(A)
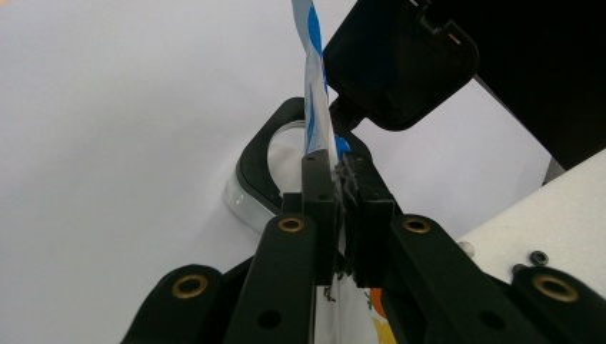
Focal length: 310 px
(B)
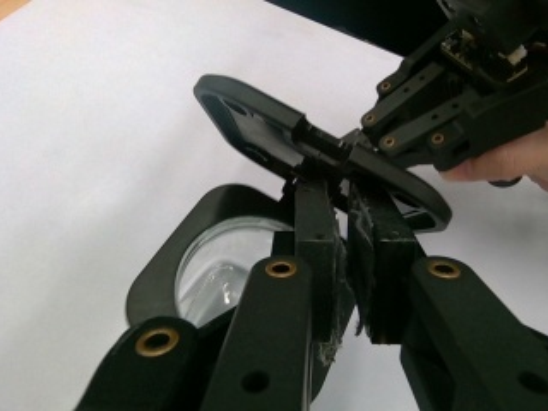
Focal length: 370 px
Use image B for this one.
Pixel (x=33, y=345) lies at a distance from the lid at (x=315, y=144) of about 6.9 in.
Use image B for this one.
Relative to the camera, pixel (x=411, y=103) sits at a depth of 7.3 in.
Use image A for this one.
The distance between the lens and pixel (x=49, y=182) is 8.2 in.
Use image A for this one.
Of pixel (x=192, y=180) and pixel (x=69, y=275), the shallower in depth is pixel (x=69, y=275).
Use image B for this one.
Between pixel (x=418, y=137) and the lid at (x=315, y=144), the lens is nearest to the lid at (x=315, y=144).
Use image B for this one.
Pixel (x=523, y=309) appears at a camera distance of 9.7 in.
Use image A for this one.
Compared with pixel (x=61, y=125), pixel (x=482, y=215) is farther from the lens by 4.7 in.
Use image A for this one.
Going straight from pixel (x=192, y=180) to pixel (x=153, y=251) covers 2.3 in.
